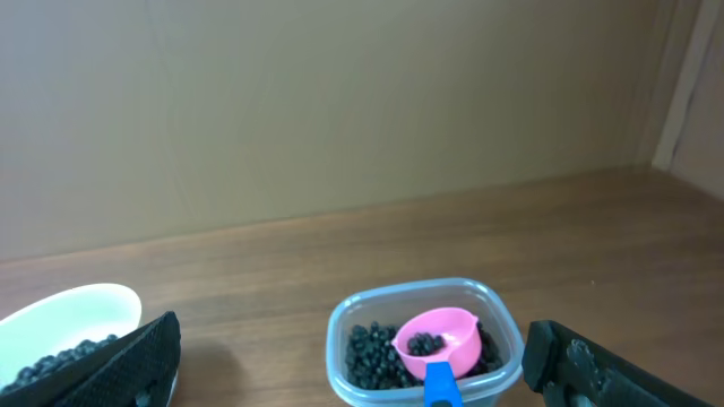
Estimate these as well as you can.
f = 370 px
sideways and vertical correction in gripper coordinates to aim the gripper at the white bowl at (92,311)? 0.288 m left / 0.198 m down.
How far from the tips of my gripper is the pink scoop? 0.281 m.
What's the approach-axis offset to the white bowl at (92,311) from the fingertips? 0.233 m.
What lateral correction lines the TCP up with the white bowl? 0.288 m left.
